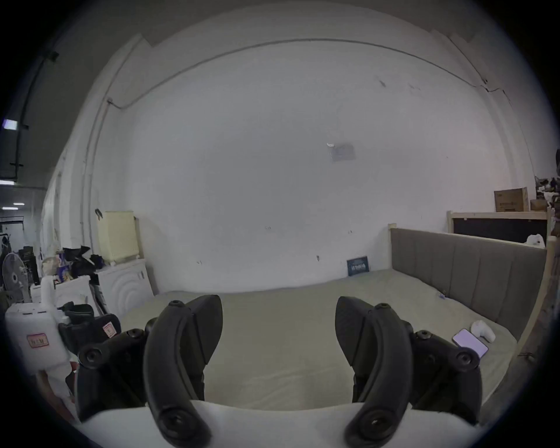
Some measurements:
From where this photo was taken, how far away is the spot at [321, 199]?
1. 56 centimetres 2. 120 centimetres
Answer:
2.
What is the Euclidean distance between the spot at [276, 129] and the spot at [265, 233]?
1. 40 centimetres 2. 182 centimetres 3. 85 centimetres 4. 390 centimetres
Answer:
3.
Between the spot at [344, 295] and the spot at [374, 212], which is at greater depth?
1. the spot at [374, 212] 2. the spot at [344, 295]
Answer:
1.
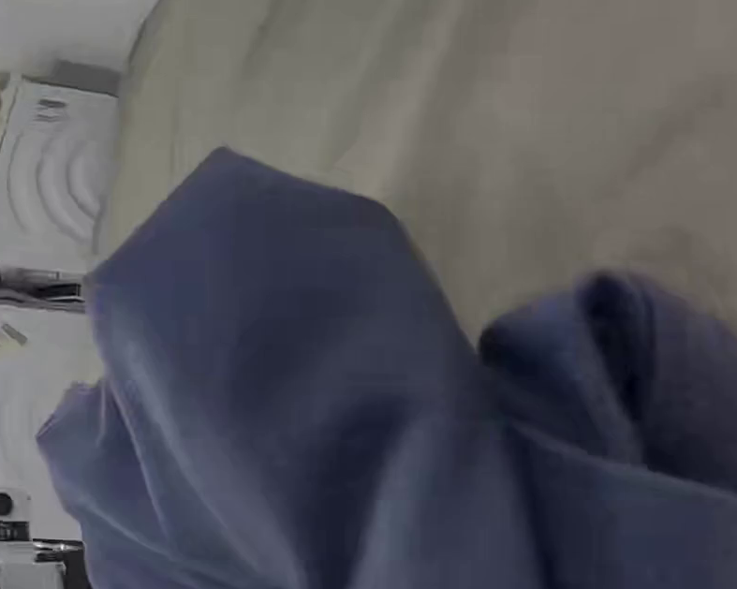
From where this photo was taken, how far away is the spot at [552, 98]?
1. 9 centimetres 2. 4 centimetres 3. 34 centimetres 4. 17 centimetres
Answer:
1.
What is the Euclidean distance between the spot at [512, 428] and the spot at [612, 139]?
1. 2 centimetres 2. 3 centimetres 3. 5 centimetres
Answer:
3.
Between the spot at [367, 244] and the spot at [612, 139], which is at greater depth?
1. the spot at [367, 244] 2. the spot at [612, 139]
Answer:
1.
